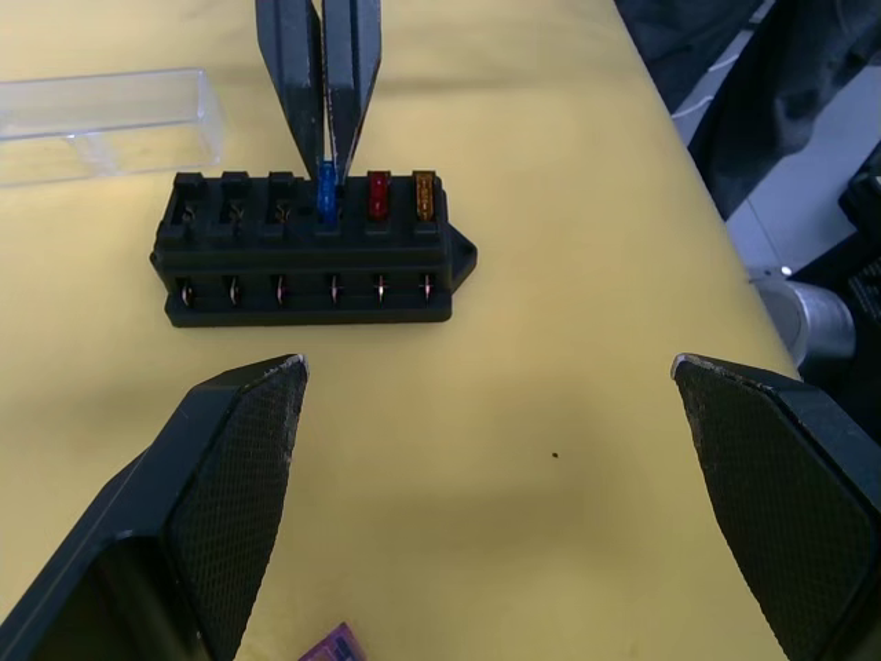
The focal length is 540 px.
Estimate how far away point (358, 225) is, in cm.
16.7
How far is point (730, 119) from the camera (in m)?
0.85
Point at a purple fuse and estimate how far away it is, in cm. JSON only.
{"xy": [344, 639], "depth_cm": 13.0}
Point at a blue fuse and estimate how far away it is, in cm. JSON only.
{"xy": [325, 205], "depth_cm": 16.2}
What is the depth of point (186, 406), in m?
0.07
